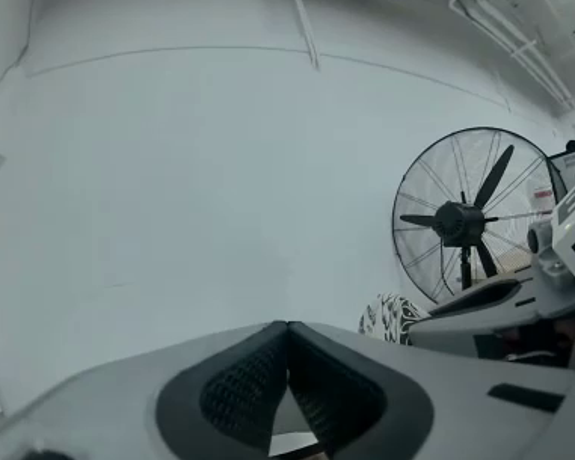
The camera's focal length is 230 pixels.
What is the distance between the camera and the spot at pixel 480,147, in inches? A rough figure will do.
29
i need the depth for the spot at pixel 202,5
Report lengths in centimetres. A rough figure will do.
98
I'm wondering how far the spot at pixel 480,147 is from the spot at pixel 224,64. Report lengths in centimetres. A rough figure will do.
128
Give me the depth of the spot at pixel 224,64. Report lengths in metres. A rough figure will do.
0.99
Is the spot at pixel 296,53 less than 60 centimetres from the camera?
No.
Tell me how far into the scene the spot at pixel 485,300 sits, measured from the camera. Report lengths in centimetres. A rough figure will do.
14
